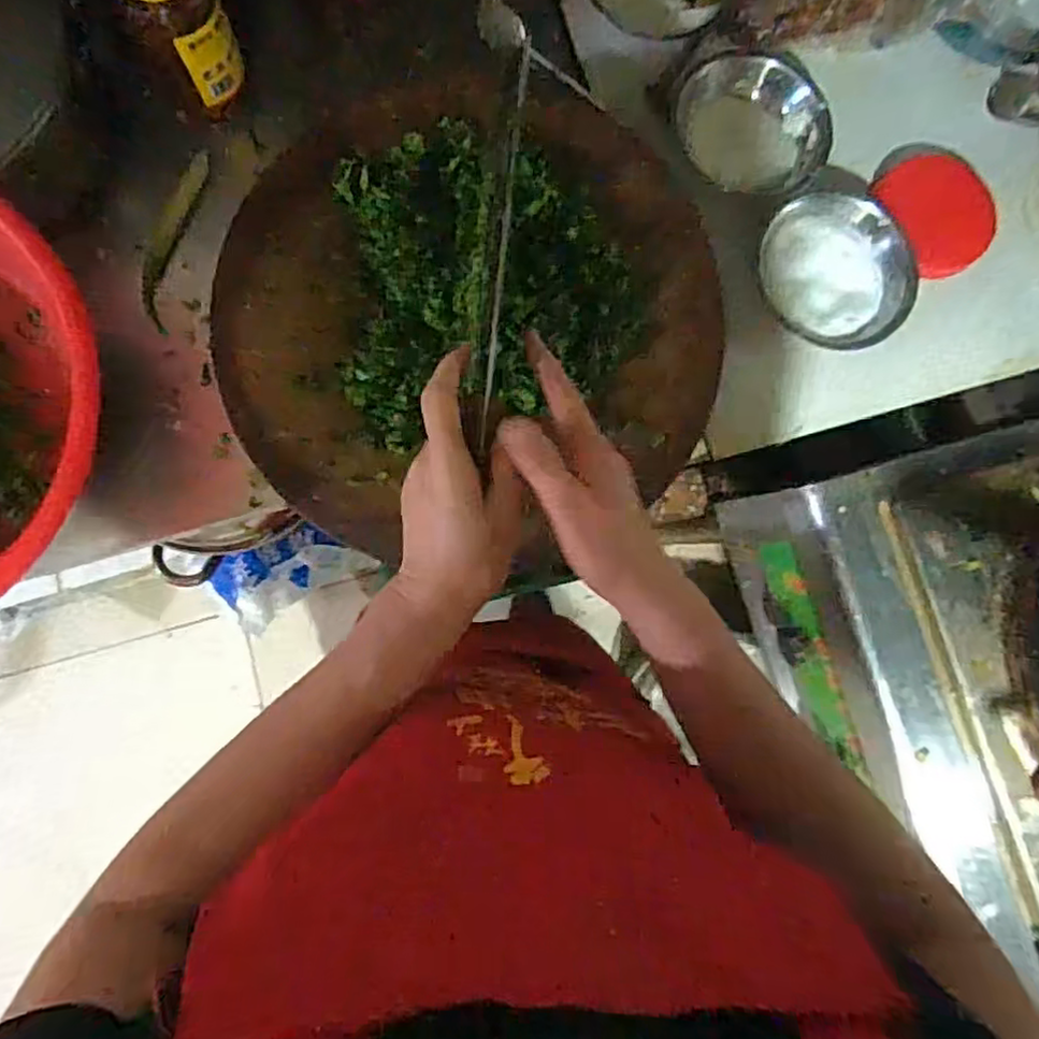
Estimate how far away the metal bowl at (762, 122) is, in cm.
74.7
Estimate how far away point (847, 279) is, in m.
0.702
